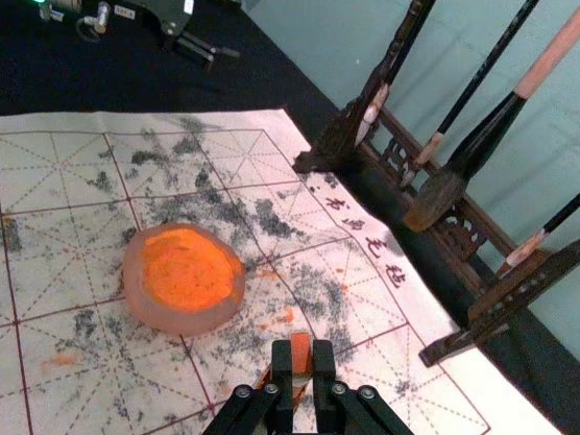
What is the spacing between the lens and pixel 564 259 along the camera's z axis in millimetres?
289

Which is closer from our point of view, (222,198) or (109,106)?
(222,198)

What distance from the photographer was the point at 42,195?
0.344 m

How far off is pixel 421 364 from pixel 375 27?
45.1 cm

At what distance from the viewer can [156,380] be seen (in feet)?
0.878

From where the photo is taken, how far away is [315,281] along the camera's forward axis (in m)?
0.365

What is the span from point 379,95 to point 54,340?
0.352m

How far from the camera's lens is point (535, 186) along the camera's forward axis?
16.84 inches

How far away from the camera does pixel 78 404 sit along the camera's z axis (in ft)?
0.796

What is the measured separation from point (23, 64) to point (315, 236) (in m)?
0.387

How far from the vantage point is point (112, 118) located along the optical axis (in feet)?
1.463

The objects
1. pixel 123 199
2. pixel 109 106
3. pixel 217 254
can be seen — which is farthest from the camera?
pixel 109 106

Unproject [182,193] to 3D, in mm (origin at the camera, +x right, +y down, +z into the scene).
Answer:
(-106, -24, 402)

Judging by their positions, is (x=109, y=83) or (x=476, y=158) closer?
(x=476, y=158)

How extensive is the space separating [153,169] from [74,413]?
24.1cm

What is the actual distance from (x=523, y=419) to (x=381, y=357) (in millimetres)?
125

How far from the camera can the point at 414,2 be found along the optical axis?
37.6 centimetres

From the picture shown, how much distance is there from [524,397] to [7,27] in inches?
27.24

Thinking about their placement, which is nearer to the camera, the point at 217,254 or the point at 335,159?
the point at 217,254

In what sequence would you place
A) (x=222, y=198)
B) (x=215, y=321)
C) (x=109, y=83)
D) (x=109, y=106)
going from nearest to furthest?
(x=215, y=321) < (x=222, y=198) < (x=109, y=106) < (x=109, y=83)

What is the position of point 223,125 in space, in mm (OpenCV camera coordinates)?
(-82, -114, 509)

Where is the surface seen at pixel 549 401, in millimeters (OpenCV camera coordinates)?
(227, 161, 360)

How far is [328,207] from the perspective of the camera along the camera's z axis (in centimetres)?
45.7
